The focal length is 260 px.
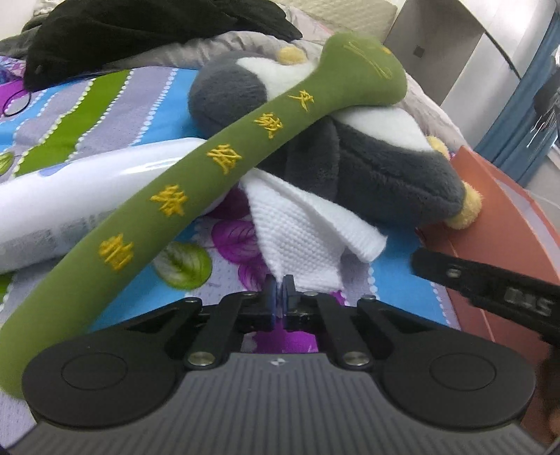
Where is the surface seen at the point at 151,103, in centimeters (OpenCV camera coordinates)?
(-15.5, -14.1, 26.8)

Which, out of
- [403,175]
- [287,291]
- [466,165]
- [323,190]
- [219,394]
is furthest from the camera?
[466,165]

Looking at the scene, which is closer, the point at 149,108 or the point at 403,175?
the point at 403,175

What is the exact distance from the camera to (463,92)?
1.383 m

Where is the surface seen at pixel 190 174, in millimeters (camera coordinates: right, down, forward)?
(-44, -23, 125)

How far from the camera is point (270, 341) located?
147 millimetres

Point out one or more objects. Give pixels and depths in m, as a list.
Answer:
- white knitted cloth [301, 231]: 0.161 m
- bed [105, 102]: 0.243 m

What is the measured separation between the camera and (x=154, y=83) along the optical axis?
0.288 m

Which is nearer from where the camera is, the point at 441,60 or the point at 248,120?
the point at 248,120

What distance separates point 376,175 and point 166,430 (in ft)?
0.685

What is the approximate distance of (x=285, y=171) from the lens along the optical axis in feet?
0.727

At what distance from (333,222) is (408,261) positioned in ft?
0.438

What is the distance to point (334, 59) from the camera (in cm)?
19.7

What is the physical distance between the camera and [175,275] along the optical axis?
15.5 cm

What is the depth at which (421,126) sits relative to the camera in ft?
1.658

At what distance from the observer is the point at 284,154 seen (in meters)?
0.211

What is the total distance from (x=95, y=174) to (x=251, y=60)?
170 mm

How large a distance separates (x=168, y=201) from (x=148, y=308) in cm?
6.8
